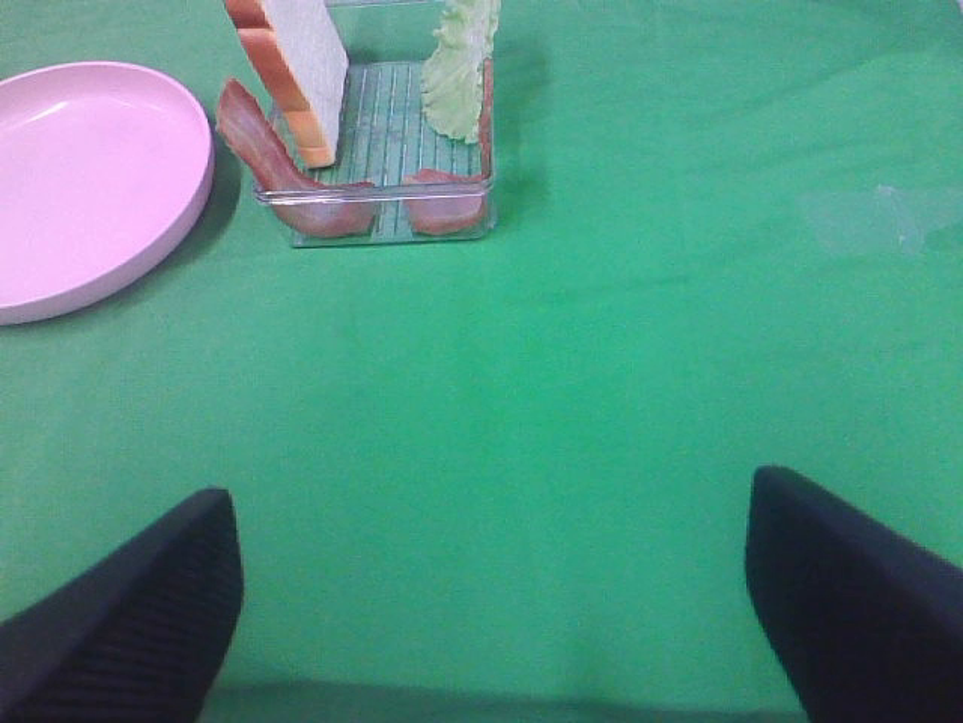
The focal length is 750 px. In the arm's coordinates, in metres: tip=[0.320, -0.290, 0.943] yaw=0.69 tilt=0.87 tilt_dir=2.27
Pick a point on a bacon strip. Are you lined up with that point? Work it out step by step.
Bacon strip: at (246, 128)
Where the gripper would land if lowered vertically: (471, 667)
Error right in the picture ≈ -0.118 m
Error up in the picture ≈ 0.254 m
Picture right, in the arm's axes = (cos(yaw), sin(yaw)) = (cos(0.69), sin(0.69)) = (0.771, 0.637)
Picture up, in the arm's axes = (-sin(yaw), cos(yaw)) = (-0.637, 0.771)
Move = error right × picture right + error up × picture up = -0.118 × (0.771, 0.637) + 0.254 × (-0.637, 0.771) = (-0.253, 0.121) m
New position = tip + move = (0.320, -0.290) + (-0.253, 0.121) = (0.067, -0.169) m
Distance to move = √((-0.253)² + 0.121²) = 0.280 m
Lined up (within 0.02 m)? 0.280 ≥ 0.02, so no
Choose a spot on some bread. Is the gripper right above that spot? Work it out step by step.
Bread: at (289, 36)
Where the gripper would land if lowered vertically: (471, 667)
Error right in the picture ≈ -0.101 m
Error up in the picture ≈ 0.317 m
Picture right, in the arm's axes = (cos(yaw), sin(yaw)) = (cos(0.69), sin(0.69)) = (0.771, 0.637)
Picture up, in the arm's axes = (-sin(yaw), cos(yaw)) = (-0.637, 0.771)
Move = error right × picture right + error up × picture up = -0.101 × (0.771, 0.637) + 0.317 × (-0.637, 0.771) = (-0.280, 0.180) m
New position = tip + move = (0.320, -0.290) + (-0.280, 0.180) = (0.040, -0.110) m
Distance to move = √((-0.280)² + 0.180²) = 0.333 m
Lined up (within 0.02 m)? 0.333 ≥ 0.02, so no
